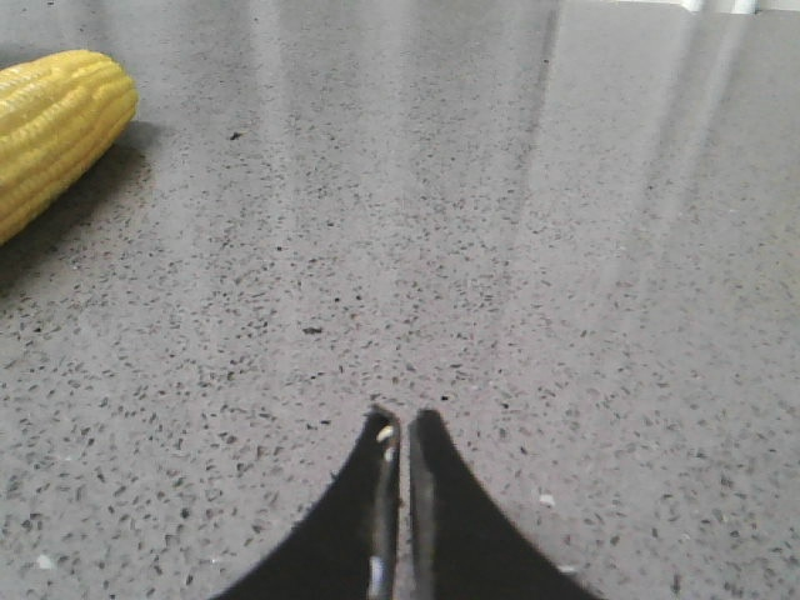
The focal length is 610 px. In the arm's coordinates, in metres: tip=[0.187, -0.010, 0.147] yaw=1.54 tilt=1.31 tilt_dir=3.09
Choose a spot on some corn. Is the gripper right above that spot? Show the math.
Corn: at (56, 120)
Where the gripper would land: (401, 565)
Gap right in the picture ~ -0.131 m
Gap up in the picture ~ 0.154 m
Picture right, in the arm's axes = (cos(yaw), sin(yaw)) = (cos(1.54), sin(1.54)) = (0.031, 1.000)
Picture up, in the arm's axes = (-sin(yaw), cos(yaw)) = (-1.000, 0.031)
Move = gap right * picture right + gap up * picture up = -0.131 * (0.031, 1.000) + 0.154 * (-1.000, 0.031) = (-0.158, -0.126) m
New position = tip + move = (0.187, -0.010) + (-0.158, -0.126) = (0.029, -0.136) m
Distance to move = sqrt((-0.158)**2 + (-0.126)**2) = 0.202 m
Lined up (within 0.02 m)? 0.202 >= 0.02, so no
